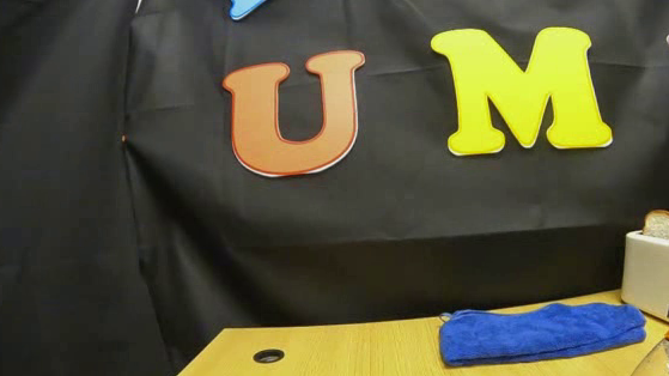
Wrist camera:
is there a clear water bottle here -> no
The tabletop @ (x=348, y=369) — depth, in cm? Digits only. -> 50.3
